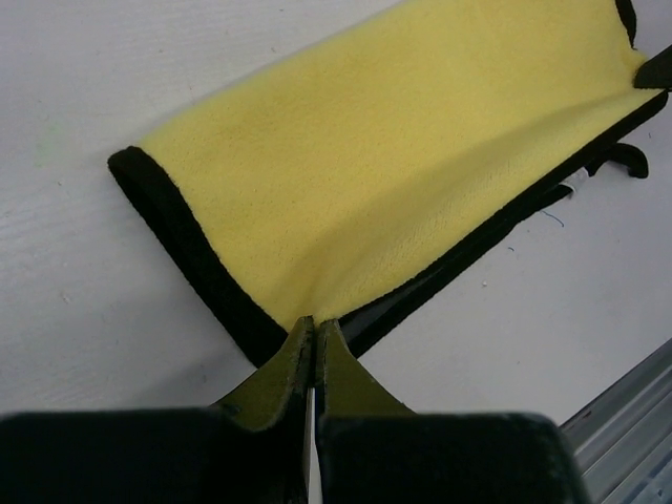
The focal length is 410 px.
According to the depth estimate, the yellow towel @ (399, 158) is 21 cm from the camera.
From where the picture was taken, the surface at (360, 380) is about 9 cm away.
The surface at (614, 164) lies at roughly 30 cm from the camera.
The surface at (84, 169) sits 16 cm from the camera.
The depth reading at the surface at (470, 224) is 18 cm.
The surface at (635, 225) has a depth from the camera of 31 cm.
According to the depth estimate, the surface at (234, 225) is 17 cm from the camera.
